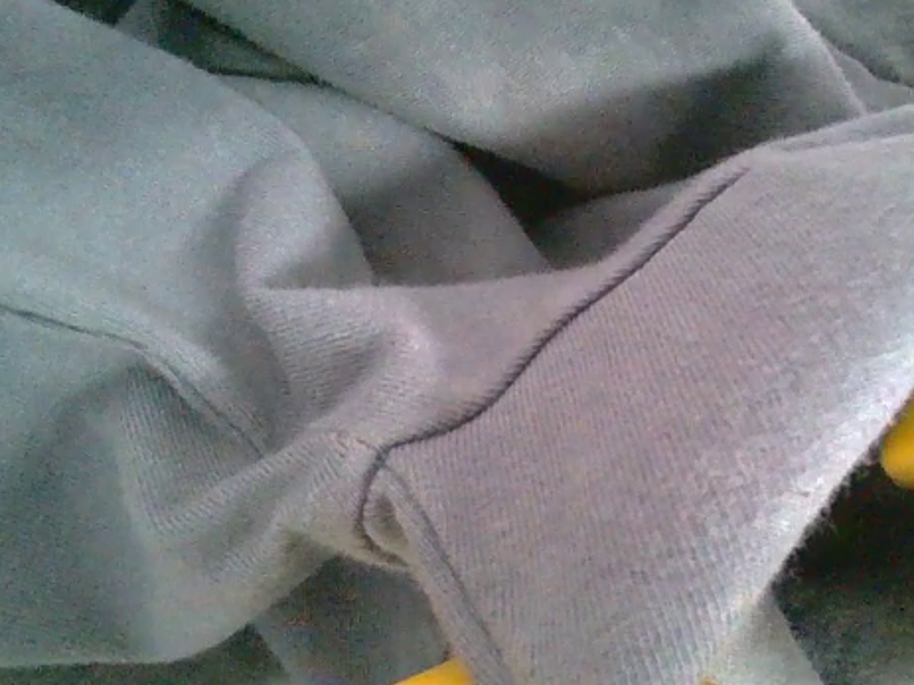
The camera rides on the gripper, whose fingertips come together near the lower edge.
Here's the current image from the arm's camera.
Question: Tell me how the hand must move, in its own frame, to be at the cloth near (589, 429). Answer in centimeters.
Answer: 0.2 cm to the right, 3.9 cm up, 0.8 cm back

